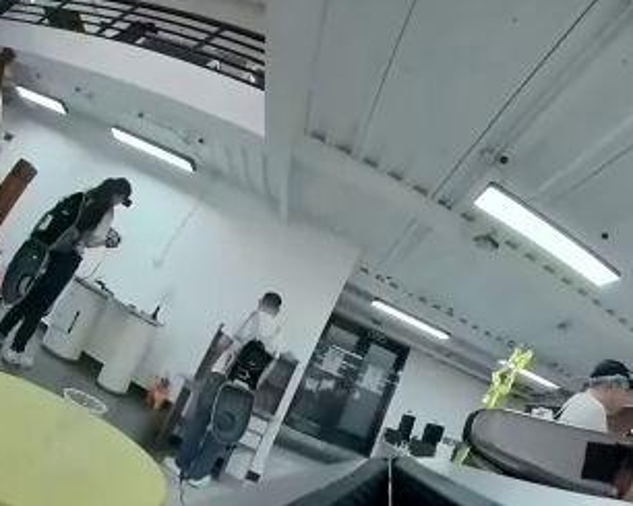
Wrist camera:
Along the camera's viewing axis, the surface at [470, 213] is 237.2 centimetres out.
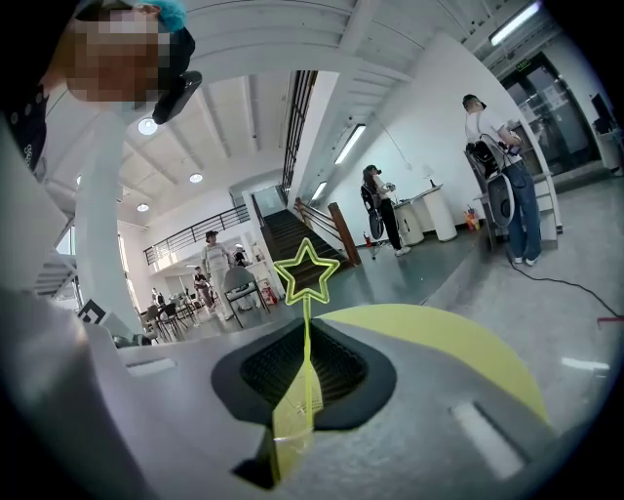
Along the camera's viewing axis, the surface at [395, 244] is 211.0 centimetres out.
